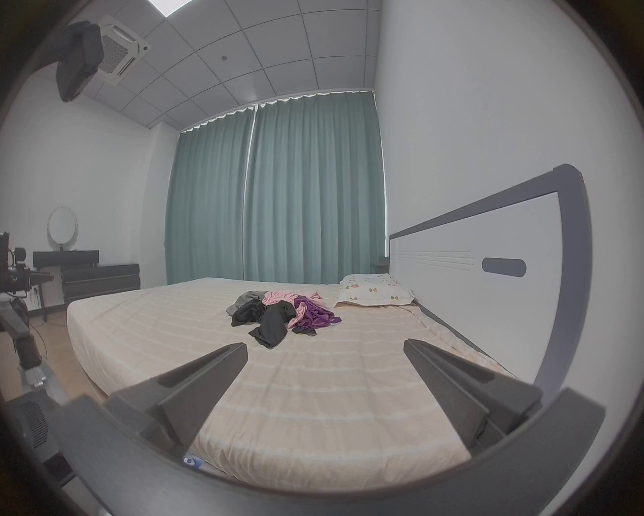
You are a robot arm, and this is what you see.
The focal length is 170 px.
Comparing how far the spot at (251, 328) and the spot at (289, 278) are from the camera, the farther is the spot at (289, 278).
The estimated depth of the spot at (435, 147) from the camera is 0.6m.
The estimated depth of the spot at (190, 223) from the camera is 2.2m.
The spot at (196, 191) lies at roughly 2.2m from the camera.
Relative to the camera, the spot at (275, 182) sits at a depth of 2.0m.
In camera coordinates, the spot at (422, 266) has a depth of 0.8m.
